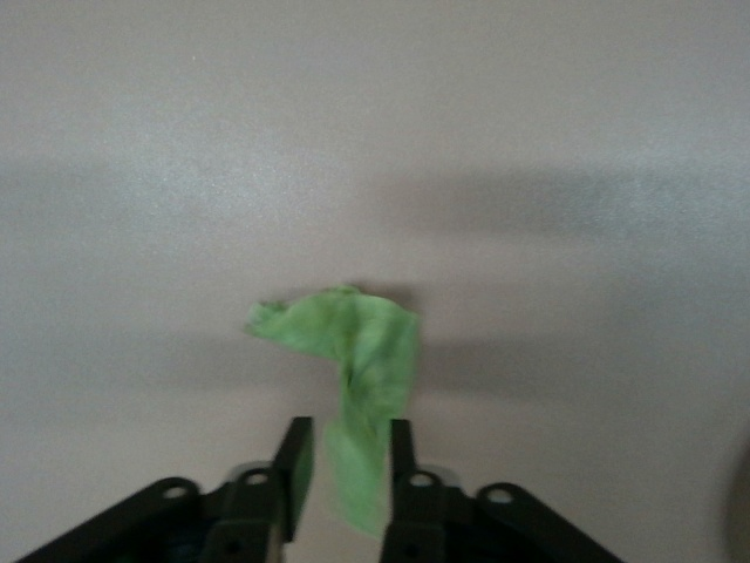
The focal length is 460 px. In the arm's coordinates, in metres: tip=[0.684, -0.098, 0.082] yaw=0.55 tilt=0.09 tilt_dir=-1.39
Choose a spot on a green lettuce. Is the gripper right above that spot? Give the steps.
Green lettuce: at (350, 336)
Where the gripper would land: (360, 401)
Error right in the picture ≈ -0.003 m
Error up in the picture ≈ 0.031 m
Picture right, in the arm's axes = (cos(yaw), sin(yaw)) = (cos(0.55), sin(0.55)) = (0.853, 0.523)
Picture up, in the arm's axes = (-sin(yaw), cos(yaw)) = (-0.523, 0.853)
Move = error right × picture right + error up × picture up = -0.003 × (0.853, 0.523) + 0.031 × (-0.523, 0.853) = (-0.019, 0.025) m
Target = tip + move = (0.684, -0.098) + (-0.019, 0.025) = (0.665, -0.073) m
Distance to move = √((-0.019)² + 0.025²) = 0.031 m
Lined up (within 0.02 m)? 0.031 ≥ 0.02, so no
